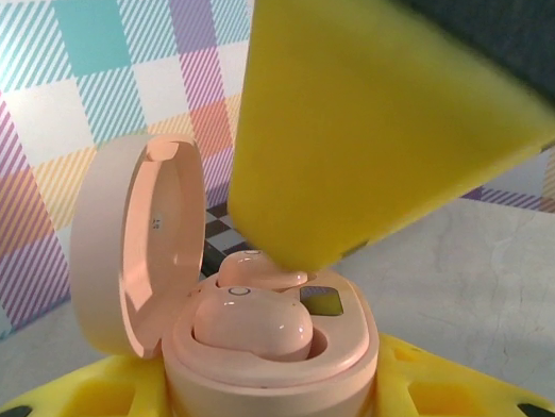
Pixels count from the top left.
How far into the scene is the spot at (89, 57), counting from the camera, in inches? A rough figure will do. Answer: Approximately 21 inches.
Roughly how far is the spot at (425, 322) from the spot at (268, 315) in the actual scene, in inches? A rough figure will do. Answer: Close to 16 inches.
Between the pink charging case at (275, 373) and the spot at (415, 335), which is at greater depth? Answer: The spot at (415, 335) is further.
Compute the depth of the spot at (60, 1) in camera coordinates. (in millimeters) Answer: The spot at (60, 1) sits about 483 millimeters away.
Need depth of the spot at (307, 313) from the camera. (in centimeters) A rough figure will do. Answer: About 7 centimeters.
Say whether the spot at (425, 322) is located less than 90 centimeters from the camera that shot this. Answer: Yes.
